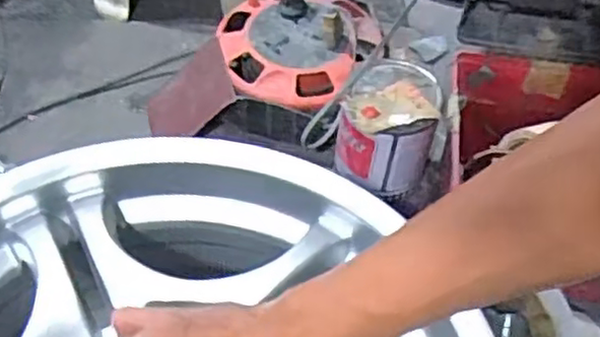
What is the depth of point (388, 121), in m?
0.745
